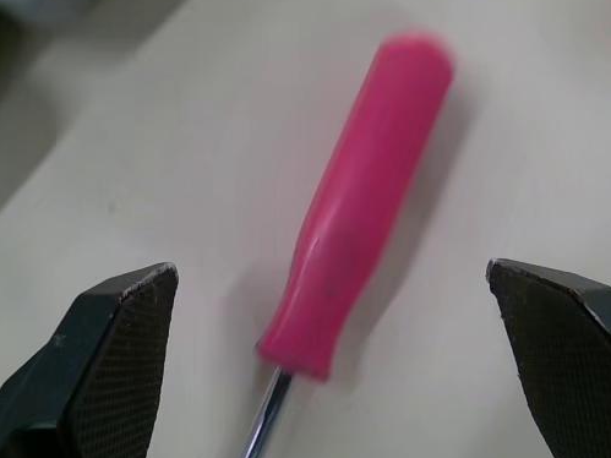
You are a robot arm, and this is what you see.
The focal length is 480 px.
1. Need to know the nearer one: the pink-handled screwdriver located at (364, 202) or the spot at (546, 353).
The spot at (546, 353).
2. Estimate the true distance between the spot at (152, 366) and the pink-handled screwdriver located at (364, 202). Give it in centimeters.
5.5 cm.
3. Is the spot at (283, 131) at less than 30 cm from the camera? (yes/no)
Yes.
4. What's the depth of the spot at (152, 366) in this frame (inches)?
3.3 in.
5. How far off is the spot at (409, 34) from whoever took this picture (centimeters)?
12.9 cm.
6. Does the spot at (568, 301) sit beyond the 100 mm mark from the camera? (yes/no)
No.
